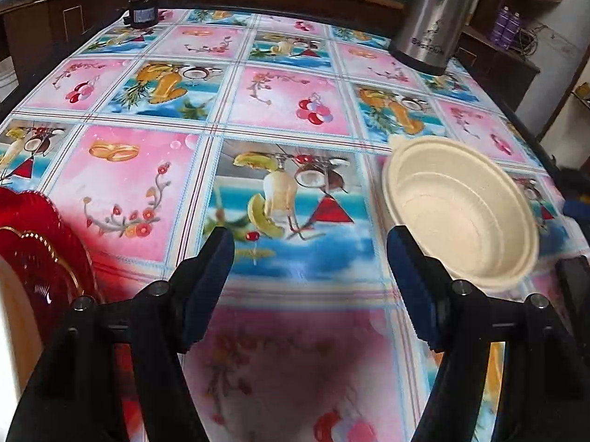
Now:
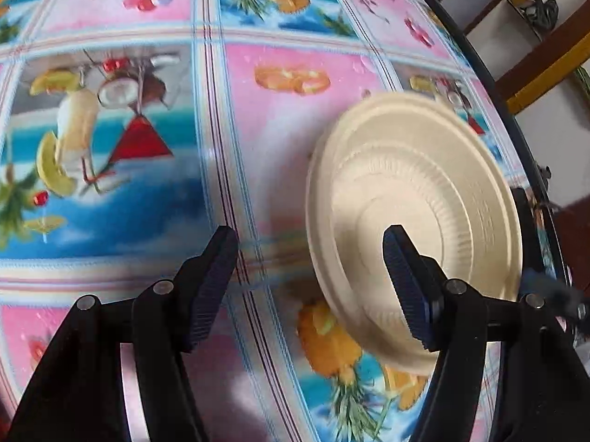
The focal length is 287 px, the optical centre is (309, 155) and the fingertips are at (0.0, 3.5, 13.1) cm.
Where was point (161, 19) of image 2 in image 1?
[329, 132]
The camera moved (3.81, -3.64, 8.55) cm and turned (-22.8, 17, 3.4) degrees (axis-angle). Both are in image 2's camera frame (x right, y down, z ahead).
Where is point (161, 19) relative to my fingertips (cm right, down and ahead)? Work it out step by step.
In image 1: (329, 132)
Lens distortion: too large to triangulate
Depth by eye ≈ 16.8 cm
Right of the camera ≈ -10.6 cm
Down from the camera ≈ -9.7 cm
From the fingertips = (right, down, depth) - fingertips = (-10.6, -9.7, 16.8) - (0.0, 3.5, 13.1) = (-10.6, -13.2, 3.7) cm
Between the fingers? no
